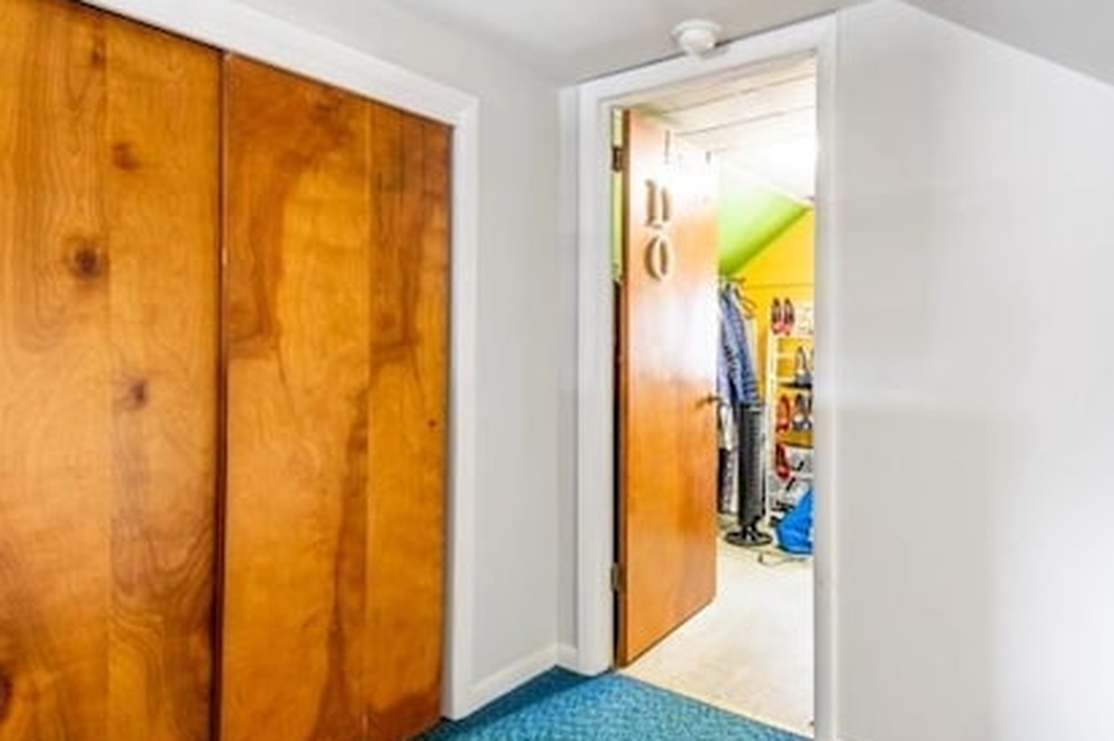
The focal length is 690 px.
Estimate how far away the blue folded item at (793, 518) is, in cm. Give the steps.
Endpoints: (806, 486), (805, 555)
Real size ≈ 39.5 cm
Apparent size = sqrt((806 - 805)^2 + (555 - 486)^2) = 69 px
Distance = focal length * real size / apparent size = 690 * 39.5 / 69 = 395.0 cm
